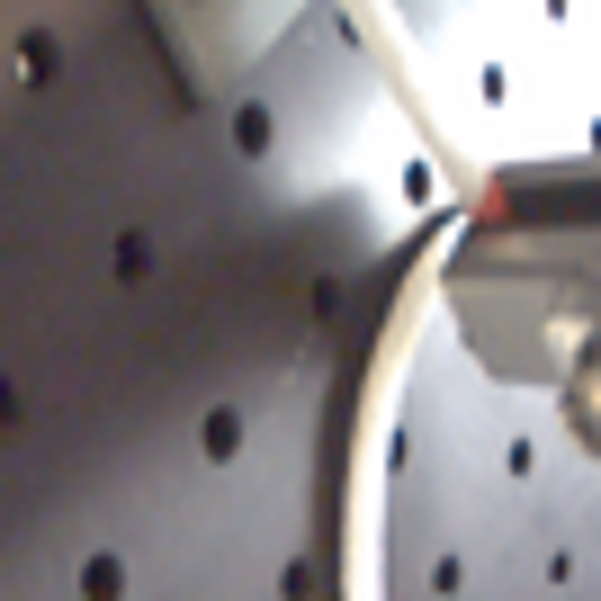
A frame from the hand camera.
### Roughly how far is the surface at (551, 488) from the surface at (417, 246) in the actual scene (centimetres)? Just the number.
5.4

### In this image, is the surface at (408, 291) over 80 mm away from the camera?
yes

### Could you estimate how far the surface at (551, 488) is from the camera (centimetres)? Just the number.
18.8

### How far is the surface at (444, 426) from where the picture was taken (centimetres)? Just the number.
16.8

